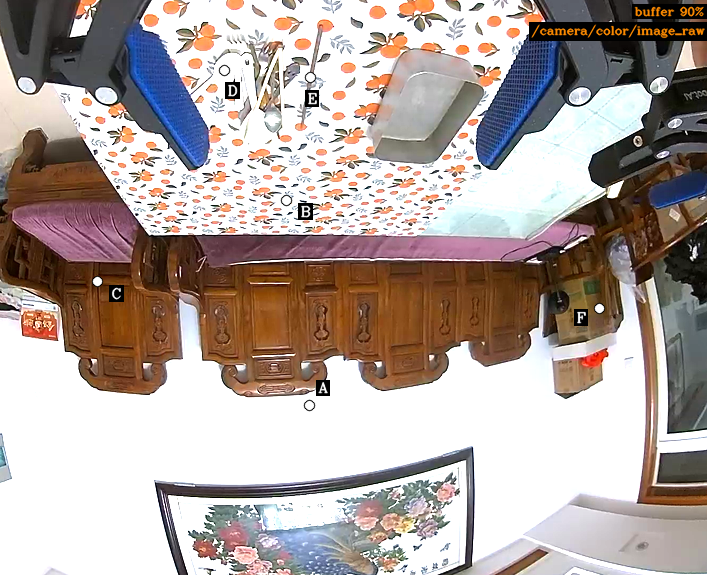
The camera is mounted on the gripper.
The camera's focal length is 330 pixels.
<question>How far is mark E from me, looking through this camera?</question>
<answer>approximately 0.391m</answer>
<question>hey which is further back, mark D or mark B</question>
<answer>mark B</answer>
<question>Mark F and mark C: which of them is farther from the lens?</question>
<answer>mark F</answer>
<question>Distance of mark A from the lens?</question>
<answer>approximately 1.585m</answer>
